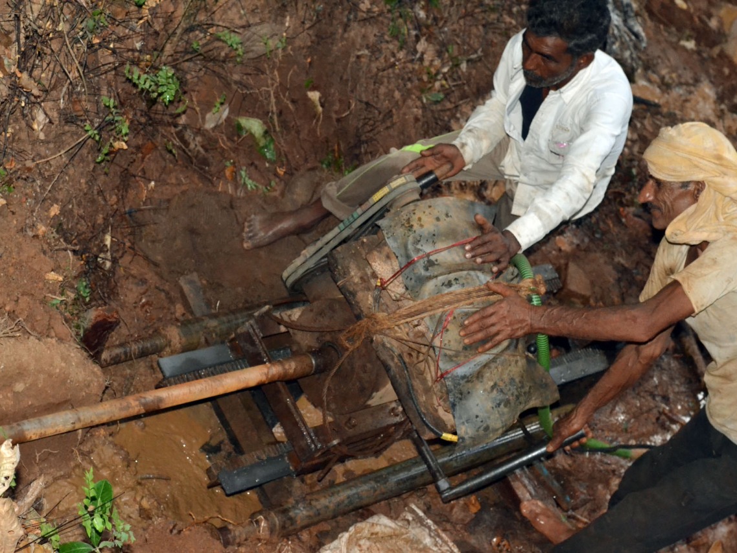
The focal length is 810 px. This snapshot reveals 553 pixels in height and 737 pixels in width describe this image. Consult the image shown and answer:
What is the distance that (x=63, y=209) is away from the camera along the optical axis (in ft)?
14.4

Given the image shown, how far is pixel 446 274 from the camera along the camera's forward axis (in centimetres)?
381

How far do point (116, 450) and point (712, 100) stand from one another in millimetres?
6980

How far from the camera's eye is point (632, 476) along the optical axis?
4.83m

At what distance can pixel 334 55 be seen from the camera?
5896 millimetres

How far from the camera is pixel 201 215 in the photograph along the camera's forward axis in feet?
16.8

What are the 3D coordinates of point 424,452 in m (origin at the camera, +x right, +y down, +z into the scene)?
(0.29, 0.91, 4.16)

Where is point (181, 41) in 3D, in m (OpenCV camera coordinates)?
(-1.17, -1.47, 5.05)

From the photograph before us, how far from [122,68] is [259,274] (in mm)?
1488

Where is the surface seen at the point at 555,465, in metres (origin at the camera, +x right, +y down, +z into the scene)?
(1.29, 1.30, 5.56)

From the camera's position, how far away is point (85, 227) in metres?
4.51

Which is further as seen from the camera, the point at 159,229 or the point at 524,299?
the point at 159,229

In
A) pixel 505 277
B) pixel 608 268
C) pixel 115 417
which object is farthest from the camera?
pixel 608 268

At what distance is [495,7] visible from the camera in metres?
7.04

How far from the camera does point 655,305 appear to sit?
12.0 feet

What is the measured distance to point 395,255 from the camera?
387cm

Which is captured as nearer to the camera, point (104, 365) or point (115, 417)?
point (115, 417)

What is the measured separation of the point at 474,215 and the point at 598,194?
1.28 meters

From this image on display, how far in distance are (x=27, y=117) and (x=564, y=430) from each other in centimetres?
332

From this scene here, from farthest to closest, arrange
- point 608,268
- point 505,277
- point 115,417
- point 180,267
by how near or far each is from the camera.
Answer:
point 608,268
point 180,267
point 505,277
point 115,417

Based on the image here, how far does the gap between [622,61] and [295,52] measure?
354cm

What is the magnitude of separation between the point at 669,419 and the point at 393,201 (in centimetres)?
324
